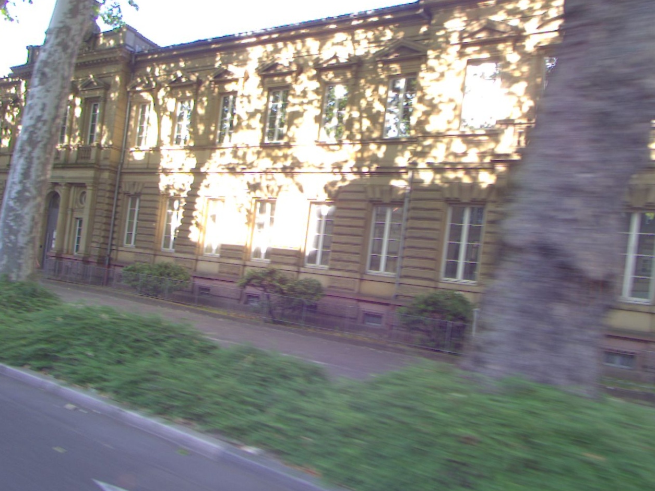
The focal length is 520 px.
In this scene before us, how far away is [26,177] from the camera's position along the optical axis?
952 cm

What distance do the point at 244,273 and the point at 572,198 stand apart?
643 inches

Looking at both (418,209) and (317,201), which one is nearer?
(418,209)

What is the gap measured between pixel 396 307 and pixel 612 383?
6.27 metres

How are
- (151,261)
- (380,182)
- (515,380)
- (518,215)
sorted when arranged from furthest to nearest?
(151,261) → (380,182) → (518,215) → (515,380)

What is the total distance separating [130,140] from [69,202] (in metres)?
4.29

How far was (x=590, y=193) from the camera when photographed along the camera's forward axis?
4.30 meters

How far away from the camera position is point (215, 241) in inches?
826

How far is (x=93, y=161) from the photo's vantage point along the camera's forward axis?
23616mm

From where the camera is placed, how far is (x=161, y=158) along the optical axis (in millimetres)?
22717

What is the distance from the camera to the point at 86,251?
76.4ft

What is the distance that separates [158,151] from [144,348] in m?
18.0

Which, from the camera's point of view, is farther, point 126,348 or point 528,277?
point 126,348

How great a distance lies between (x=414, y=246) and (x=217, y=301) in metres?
8.28

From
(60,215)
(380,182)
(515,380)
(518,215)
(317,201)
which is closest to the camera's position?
(515,380)

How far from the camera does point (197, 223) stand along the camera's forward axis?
69.2ft

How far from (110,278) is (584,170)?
22.6 m

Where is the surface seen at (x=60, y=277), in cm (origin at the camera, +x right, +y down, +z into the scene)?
(-1262, 149, 2406)

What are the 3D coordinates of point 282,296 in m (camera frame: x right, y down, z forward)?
(-1.37, 1.50, 15.55)

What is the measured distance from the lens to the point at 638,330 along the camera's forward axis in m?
12.8

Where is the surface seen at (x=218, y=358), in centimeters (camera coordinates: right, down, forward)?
(-147, 146, 680)

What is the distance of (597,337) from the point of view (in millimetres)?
4383
